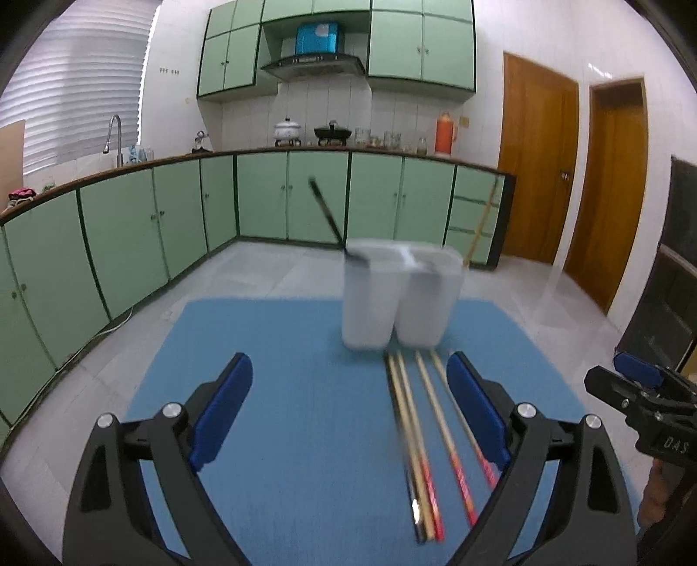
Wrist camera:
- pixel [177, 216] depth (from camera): 1.35 meters
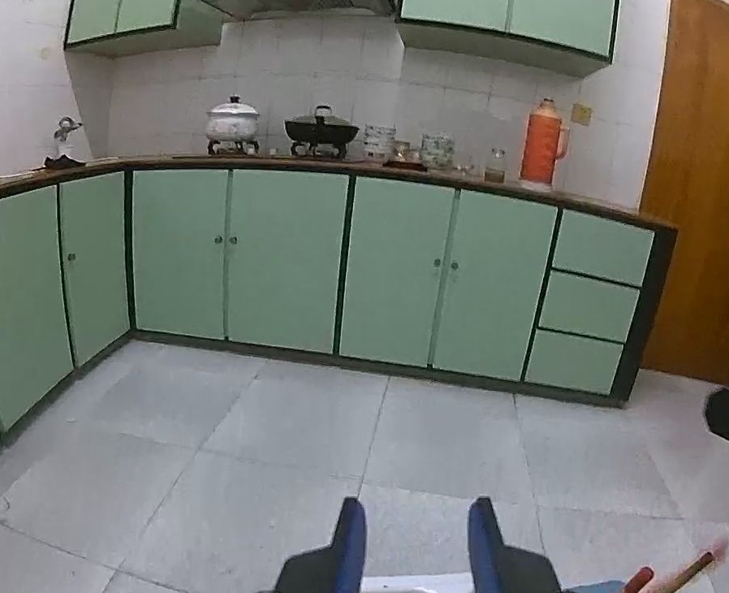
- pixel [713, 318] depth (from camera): 2.18 meters
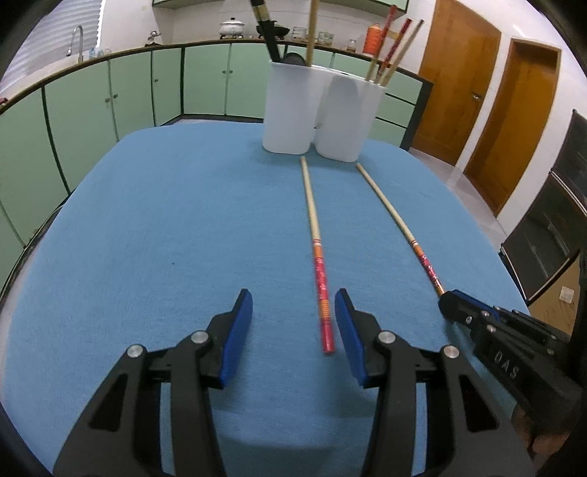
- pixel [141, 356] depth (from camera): 0.06 meters
